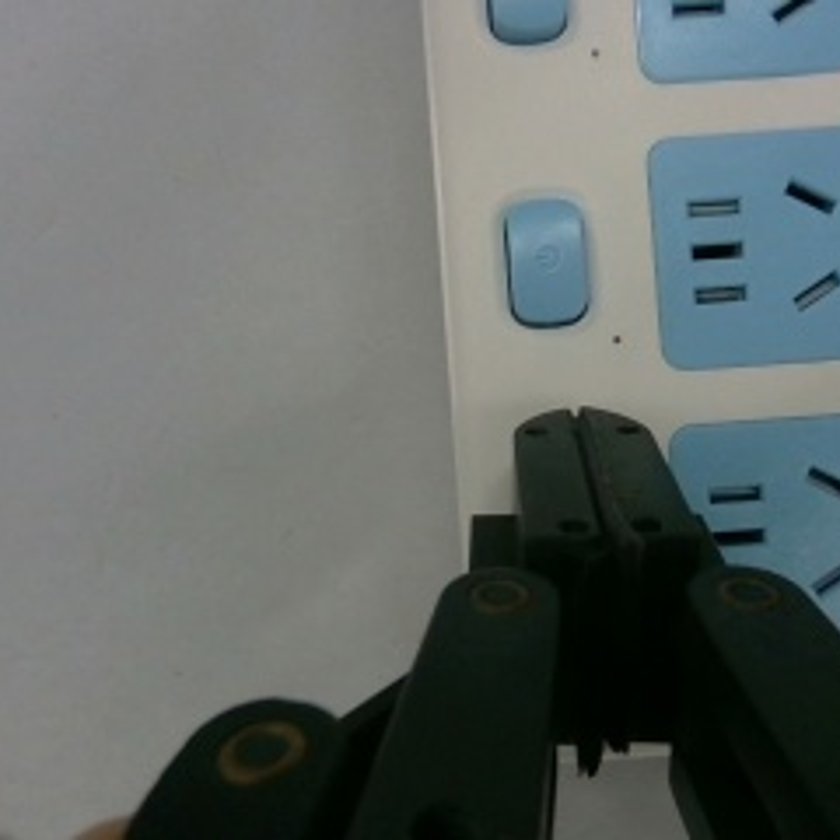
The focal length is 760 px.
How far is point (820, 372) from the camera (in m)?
0.113
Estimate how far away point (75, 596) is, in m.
0.141
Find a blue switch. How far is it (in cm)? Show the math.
Location: (547, 260)
Edges: (547, 201), (547, 327)
Apparent size = 327 - 201 = 126 px
Physical size ≈ 1.8 cm
Distance from the camera = focal length × physical size / apparent size = 760 × 1.8 / 126 = 10.9 cm
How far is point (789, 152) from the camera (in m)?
0.112
